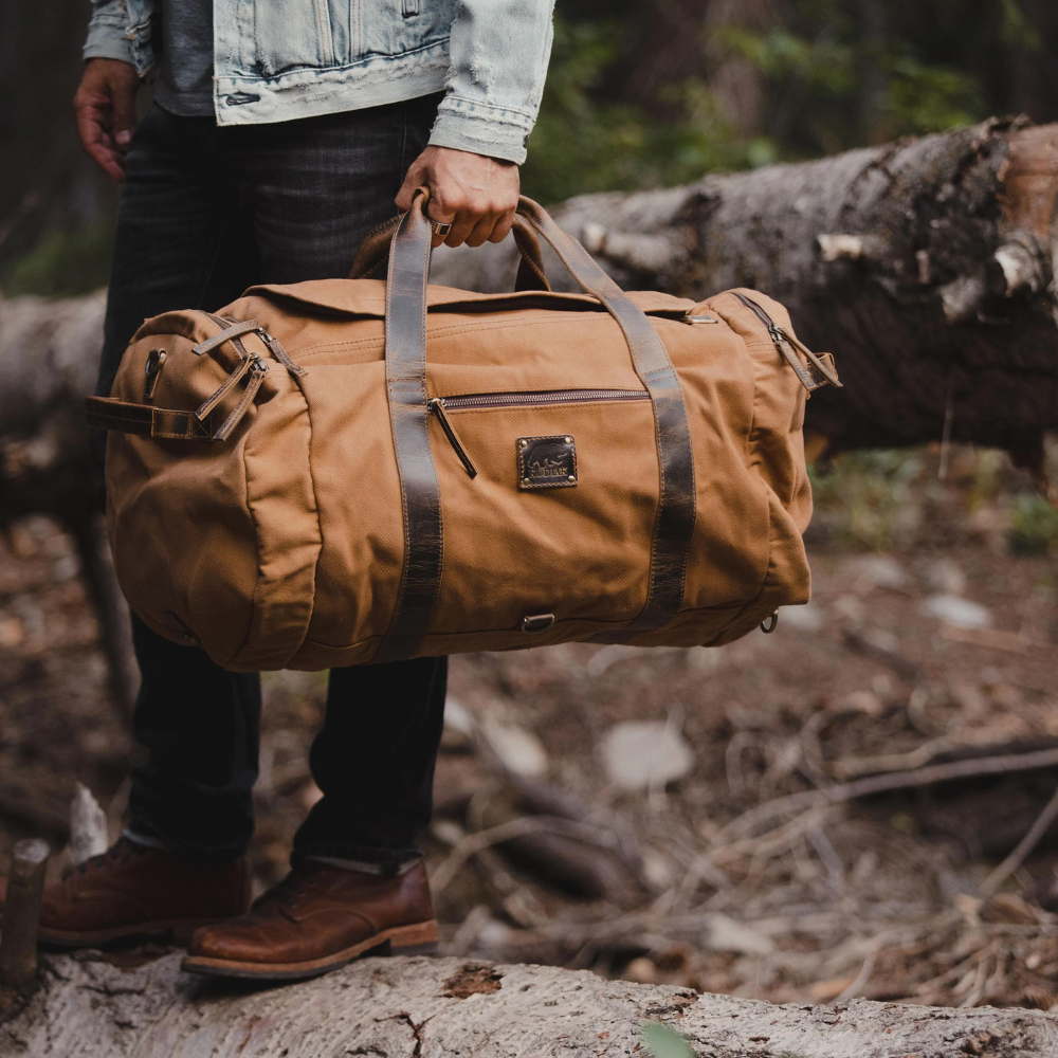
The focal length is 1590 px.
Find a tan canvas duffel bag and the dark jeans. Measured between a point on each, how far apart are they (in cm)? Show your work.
Tan canvas duffel bag: at (459, 464), depth: about 138.8 cm
Dark jeans: at (207, 260), depth: about 165.1 cm
Offset in the image plane: about 35.1 cm
Depth offset = 165.1 - 138.8 = 26.3 cm
Total distance = sqrt(offset in the image plane^2 + depth offset^2) = sqrt(35.1^2 + 26.3^2) = 43.9 cm
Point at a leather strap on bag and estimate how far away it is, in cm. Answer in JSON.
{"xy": [411, 434], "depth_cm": 137.4}
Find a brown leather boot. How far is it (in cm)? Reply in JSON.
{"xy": [318, 926], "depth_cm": 162.3}
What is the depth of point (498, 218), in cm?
150.1
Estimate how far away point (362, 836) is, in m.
1.671
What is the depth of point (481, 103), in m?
1.455
